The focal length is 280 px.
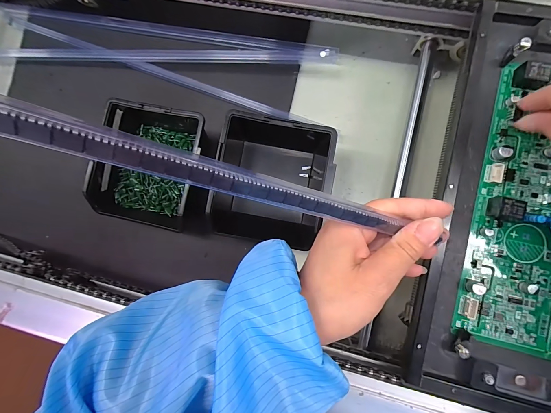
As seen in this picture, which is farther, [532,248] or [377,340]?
[377,340]

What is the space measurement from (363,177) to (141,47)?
0.35 metres

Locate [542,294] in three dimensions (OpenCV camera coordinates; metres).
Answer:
(0.214, 0.071, 0.222)

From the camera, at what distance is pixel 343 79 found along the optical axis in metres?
0.36

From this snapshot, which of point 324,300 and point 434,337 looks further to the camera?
point 434,337

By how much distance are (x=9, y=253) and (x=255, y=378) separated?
0.36 m

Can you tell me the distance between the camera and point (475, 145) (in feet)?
0.77

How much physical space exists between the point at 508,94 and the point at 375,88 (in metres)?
0.15

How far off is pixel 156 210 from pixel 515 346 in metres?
0.38

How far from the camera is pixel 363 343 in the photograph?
0.30m

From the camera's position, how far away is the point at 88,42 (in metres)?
0.39

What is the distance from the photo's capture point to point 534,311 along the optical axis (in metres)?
0.22

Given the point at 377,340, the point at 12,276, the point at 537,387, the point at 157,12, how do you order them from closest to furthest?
the point at 537,387
the point at 12,276
the point at 377,340
the point at 157,12

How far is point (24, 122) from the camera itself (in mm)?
94

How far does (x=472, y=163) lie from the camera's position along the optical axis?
0.23 metres

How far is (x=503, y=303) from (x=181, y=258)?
34.2 cm

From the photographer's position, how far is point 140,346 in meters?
0.20

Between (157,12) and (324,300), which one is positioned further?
(157,12)

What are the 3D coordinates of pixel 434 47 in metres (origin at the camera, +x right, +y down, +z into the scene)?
(0.183, -0.182, 0.317)

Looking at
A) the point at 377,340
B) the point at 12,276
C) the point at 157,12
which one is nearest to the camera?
the point at 12,276

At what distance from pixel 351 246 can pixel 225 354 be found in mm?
97

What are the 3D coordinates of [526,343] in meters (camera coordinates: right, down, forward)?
(0.199, 0.109, 0.219)

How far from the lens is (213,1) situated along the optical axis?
0.31m
